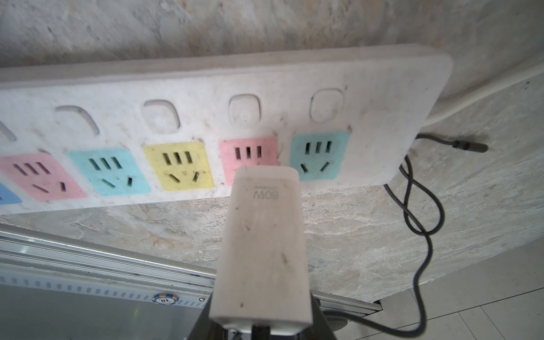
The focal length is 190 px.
Input: What's the depth of the pink socket at (249, 153) in this frame, in centimetres? Just the number.
Output: 12.0
Input: Pixel (187, 234) is it farther from camera than the white plug at (261, 250)?
Output: yes
Input: Please compute the straight-line distance between the white plug at (261, 250) and the pink socket at (249, 153). Measure in centimetres. Just the number.
Output: 6.3
Input: What's the distance to pixel (125, 99) from the camera position, in centimetres? Just the number.
Output: 9.4
Input: Find the depth of pixel (163, 303). Measure in centimetres. Just the number.
Output: 32.9
Input: What distance separates pixel (278, 28) from pixel (163, 303), in centimetres? Just the number.
Output: 39.8
Input: Depth of pixel (450, 16) from the viewer, in centimetres? Just the number.
Output: 10.6
